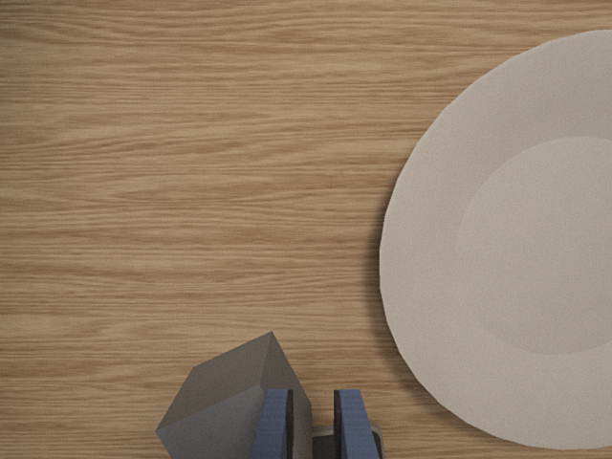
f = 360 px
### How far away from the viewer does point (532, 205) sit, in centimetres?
Close to 21.1 centimetres.

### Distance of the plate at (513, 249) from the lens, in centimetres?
The camera is 21.6 centimetres from the plate at (513, 249).

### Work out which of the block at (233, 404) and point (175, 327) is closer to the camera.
It's the block at (233, 404).

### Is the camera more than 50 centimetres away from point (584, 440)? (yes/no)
no

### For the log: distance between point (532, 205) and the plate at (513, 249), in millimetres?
~28 millimetres

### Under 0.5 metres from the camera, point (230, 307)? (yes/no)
yes

